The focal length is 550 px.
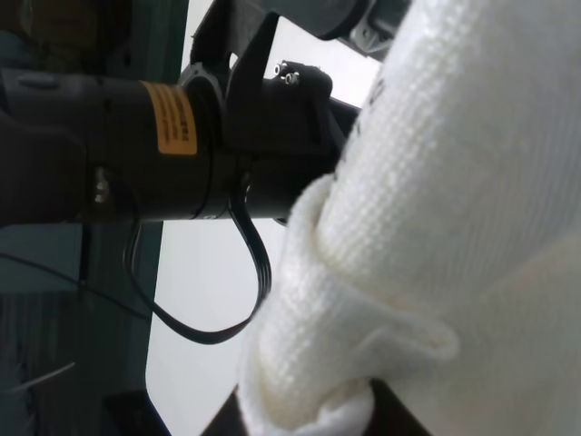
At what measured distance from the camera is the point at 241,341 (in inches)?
19.38

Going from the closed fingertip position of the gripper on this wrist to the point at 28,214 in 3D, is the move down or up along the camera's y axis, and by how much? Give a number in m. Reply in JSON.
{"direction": "up", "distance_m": 0.033}

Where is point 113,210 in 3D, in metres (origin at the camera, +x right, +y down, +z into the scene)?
(-0.065, -0.005, 0.204)

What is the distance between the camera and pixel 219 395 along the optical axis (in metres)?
0.528

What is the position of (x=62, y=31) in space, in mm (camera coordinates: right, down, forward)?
(-1005, -847, 2452)

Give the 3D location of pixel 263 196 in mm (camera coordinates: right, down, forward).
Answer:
(-11, -11, 235)

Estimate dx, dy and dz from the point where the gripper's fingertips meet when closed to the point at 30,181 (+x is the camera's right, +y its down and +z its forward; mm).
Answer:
(-90, -44, 63)

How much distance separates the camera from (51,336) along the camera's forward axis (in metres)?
3.079

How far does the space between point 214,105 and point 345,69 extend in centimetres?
17.4

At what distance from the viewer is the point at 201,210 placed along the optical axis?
22.8 centimetres

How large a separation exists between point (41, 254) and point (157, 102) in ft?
9.463

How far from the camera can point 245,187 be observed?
0.745 ft

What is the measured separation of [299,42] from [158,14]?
2119 millimetres

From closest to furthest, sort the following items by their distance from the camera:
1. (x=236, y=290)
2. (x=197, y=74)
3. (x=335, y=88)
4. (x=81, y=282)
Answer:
(x=197, y=74)
(x=335, y=88)
(x=236, y=290)
(x=81, y=282)

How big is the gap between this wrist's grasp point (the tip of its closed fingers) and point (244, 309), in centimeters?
37.1

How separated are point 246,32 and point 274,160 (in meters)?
0.052

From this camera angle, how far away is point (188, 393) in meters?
0.593

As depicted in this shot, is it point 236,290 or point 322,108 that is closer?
point 322,108

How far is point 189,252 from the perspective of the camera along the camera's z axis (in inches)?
23.26

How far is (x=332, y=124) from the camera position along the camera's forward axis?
0.800 ft

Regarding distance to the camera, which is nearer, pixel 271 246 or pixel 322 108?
pixel 322 108

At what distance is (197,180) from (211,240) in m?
0.332

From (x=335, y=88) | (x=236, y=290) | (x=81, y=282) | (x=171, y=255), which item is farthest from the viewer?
(x=81, y=282)

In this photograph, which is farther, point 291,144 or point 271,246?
point 271,246

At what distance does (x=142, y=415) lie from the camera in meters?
1.644

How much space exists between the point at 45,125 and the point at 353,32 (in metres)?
0.106
